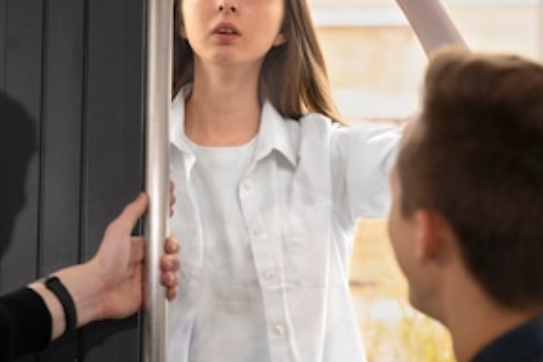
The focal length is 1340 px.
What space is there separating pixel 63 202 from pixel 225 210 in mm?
237

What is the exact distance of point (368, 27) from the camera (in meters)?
1.98

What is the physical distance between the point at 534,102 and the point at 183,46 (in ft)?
2.29

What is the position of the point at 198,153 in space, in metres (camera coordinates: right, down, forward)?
(-0.11, -0.04, 1.98)

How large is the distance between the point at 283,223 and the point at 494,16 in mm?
433

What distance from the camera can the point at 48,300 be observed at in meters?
1.82

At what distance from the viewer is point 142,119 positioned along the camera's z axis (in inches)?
76.5

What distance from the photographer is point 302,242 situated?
196 cm

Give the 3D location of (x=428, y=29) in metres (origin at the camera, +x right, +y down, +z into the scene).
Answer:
(0.23, -0.22, 1.98)

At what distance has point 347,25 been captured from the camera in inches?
77.8

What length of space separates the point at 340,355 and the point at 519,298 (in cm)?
57

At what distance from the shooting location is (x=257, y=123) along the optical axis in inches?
78.6

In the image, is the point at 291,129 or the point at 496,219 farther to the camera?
the point at 291,129

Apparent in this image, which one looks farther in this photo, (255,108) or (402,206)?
(255,108)

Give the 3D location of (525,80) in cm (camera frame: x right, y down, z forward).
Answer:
(26, -10, 142)

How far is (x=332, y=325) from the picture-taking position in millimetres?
1953

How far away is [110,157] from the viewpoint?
193 centimetres

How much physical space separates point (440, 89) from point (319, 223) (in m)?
0.56

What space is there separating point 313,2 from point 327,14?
0.08 feet

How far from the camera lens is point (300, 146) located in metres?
1.98

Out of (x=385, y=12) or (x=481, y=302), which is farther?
(x=385, y=12)
